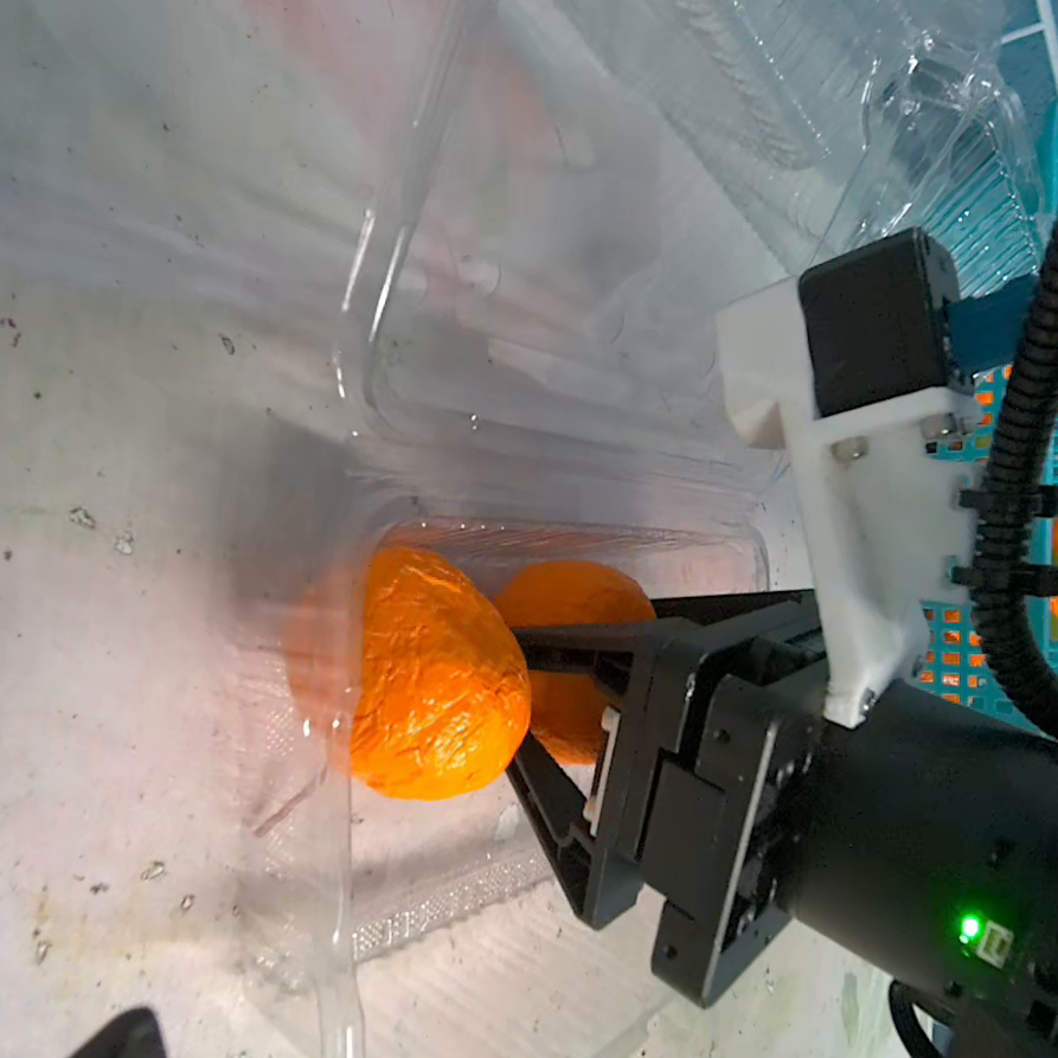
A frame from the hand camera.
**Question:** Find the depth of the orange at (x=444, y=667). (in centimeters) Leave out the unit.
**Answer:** 16.3

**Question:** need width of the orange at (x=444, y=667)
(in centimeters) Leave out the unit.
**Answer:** 3.6

